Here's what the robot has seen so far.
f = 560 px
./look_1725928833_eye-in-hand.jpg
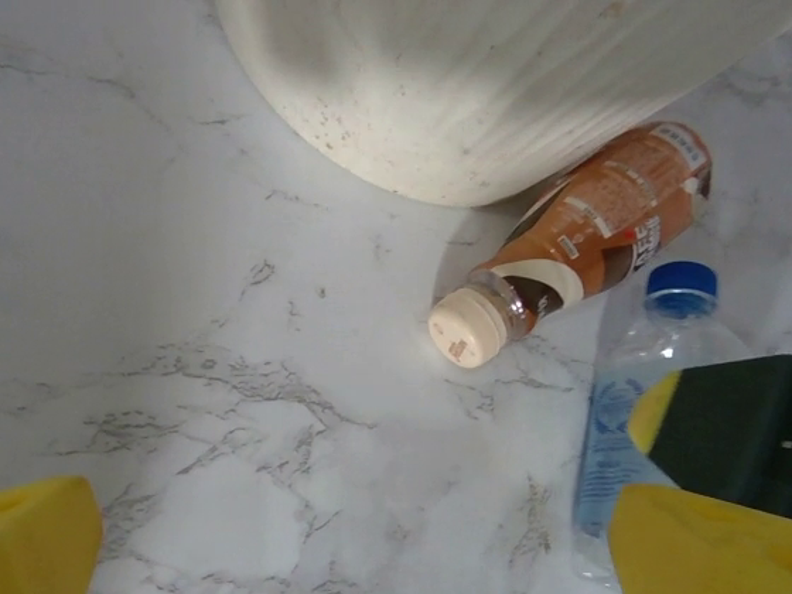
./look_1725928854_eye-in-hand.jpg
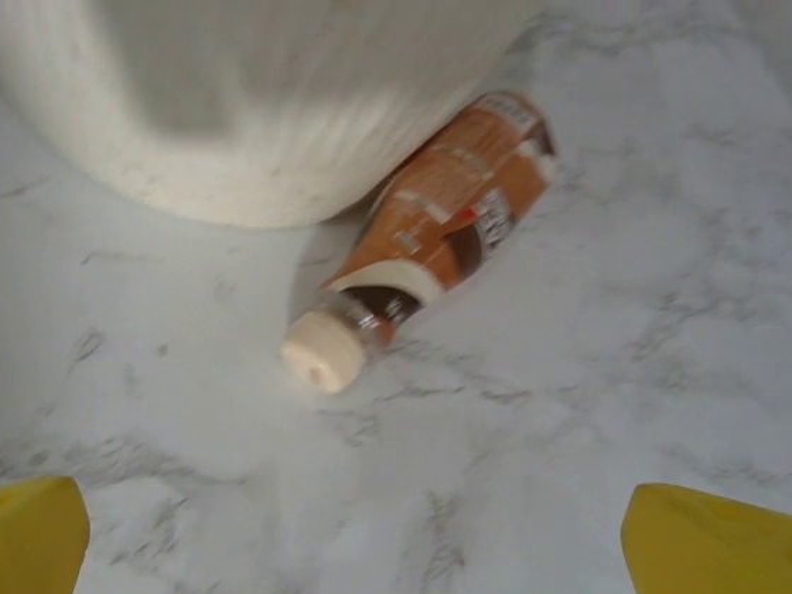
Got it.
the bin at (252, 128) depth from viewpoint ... 186 mm
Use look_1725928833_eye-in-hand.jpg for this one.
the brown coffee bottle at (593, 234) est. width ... 50 mm
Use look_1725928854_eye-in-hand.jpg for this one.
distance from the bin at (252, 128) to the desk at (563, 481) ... 212 mm
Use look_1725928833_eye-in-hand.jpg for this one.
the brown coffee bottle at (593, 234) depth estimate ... 238 mm
